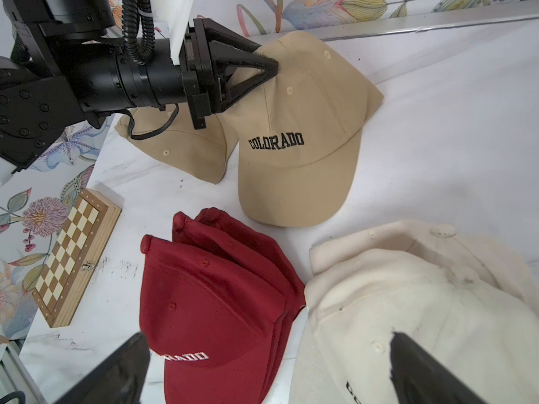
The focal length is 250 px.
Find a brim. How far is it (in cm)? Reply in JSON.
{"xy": [211, 396], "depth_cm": 27.9}
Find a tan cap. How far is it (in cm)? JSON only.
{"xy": [297, 120], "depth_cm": 28.2}
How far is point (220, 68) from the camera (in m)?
0.234
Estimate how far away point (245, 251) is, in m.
0.250
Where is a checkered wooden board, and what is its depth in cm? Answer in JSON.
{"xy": [62, 267], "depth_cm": 49.7}
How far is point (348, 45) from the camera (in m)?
0.359
